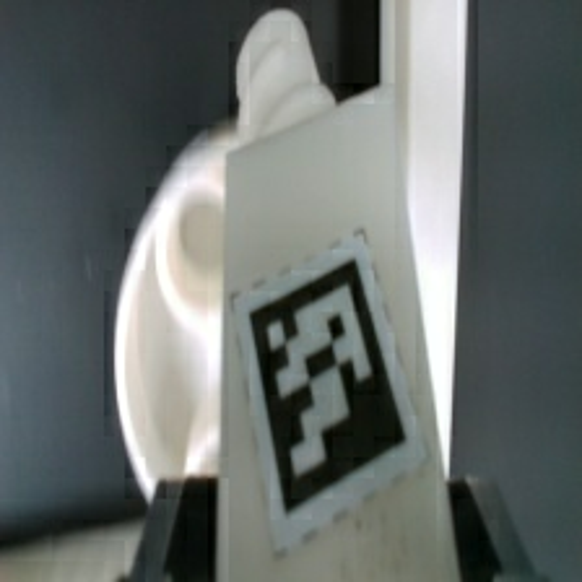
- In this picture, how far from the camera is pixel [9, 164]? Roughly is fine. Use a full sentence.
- The camera is separated from pixel [9, 164] by 6 inches.
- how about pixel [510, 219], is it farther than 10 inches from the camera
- No.
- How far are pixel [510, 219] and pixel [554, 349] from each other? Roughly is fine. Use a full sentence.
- In the real scene, pixel [510, 219] and pixel [554, 349] are separated by 2 inches, point to point.
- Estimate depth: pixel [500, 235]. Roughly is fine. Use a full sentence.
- Relative to the camera, pixel [500, 235] sits at a depth of 8 inches.
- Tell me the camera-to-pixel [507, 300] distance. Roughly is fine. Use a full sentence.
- In this image, the depth of pixel [507, 300] is roughly 8 inches.
